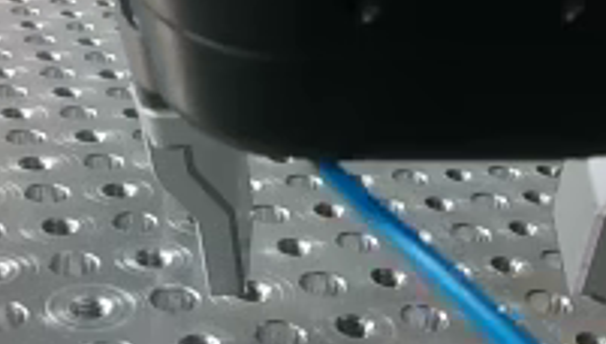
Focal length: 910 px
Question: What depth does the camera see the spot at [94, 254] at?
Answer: The depth is 16.8 cm.

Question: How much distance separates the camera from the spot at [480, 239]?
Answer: Roughly 20.0 cm from the viewpoint.

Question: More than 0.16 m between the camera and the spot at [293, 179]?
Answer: Yes.

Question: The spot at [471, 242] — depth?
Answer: 19.4 cm.

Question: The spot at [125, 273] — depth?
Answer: That's 16.4 cm.

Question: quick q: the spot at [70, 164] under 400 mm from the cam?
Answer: Yes.

